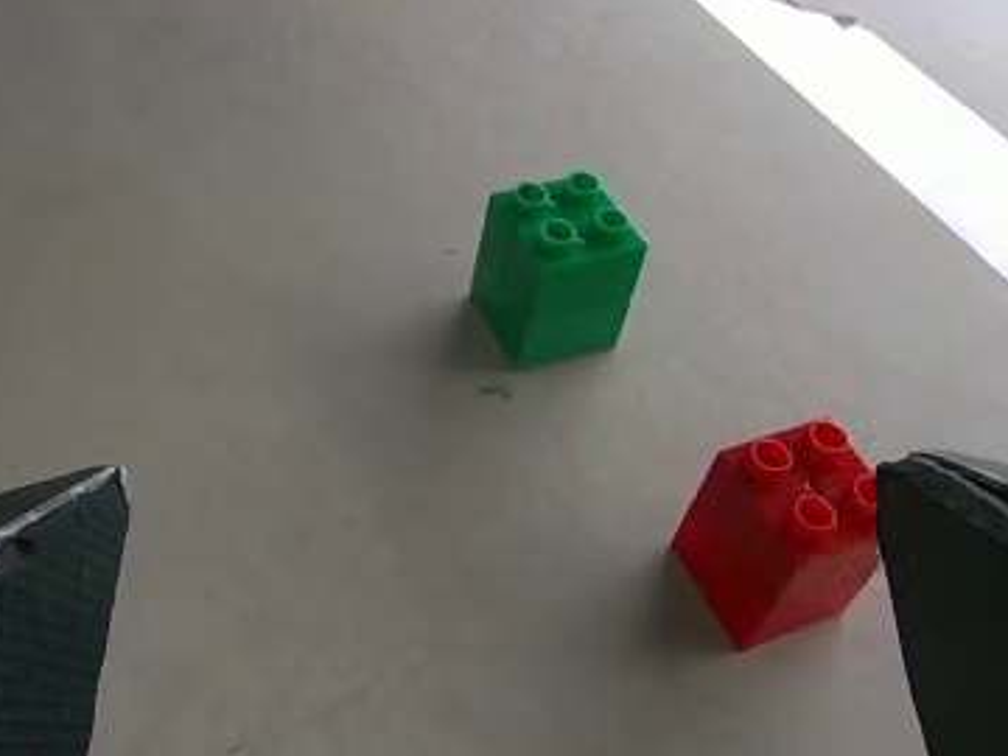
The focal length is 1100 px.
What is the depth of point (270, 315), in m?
0.292
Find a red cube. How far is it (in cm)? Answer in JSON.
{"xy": [774, 541], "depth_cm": 22.1}
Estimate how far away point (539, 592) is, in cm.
24.4
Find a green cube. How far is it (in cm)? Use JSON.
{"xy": [561, 250], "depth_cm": 26.6}
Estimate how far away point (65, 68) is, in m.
0.353
